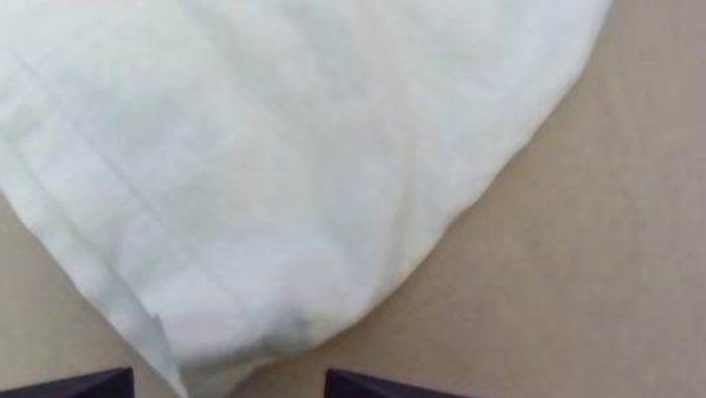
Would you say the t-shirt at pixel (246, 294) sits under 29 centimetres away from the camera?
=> yes
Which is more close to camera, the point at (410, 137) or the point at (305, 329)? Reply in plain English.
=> When the point at (410, 137) and the point at (305, 329) are compared by distance to the camera, the closer is the point at (305, 329).
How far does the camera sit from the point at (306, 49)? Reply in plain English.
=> From the lens, the point at (306, 49) is about 14.5 centimetres away.
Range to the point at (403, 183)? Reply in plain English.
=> The point at (403, 183) sits 14.6 centimetres from the camera.
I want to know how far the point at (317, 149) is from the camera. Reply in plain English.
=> The point at (317, 149) lies at roughly 14.2 centimetres from the camera.
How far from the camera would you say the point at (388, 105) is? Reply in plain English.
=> The distance between the camera and the point at (388, 105) comes out to 14.8 centimetres.
